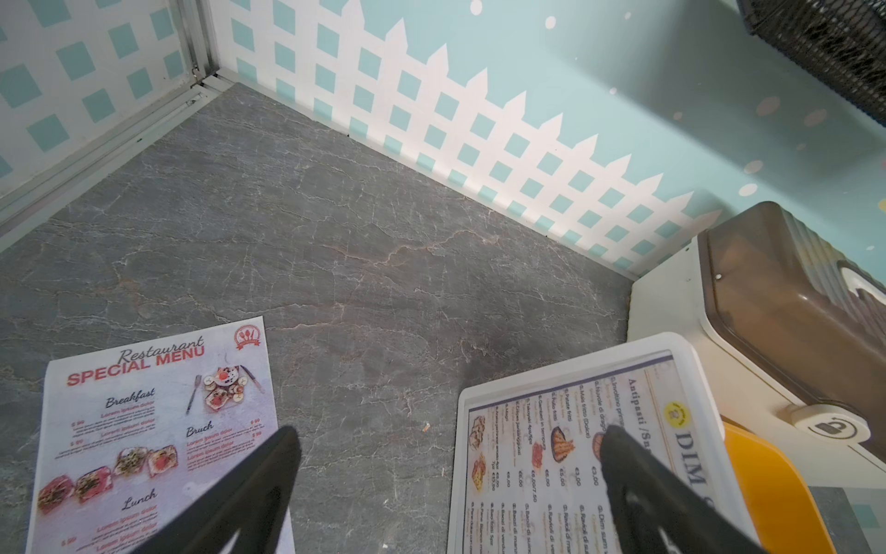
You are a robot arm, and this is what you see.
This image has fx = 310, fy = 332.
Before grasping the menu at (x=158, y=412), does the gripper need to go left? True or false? true
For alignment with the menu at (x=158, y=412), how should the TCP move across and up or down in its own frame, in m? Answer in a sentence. It's 0.225 metres left and 0.115 metres down in the gripper's frame.
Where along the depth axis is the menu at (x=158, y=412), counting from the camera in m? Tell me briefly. Looks like 0.241 metres.
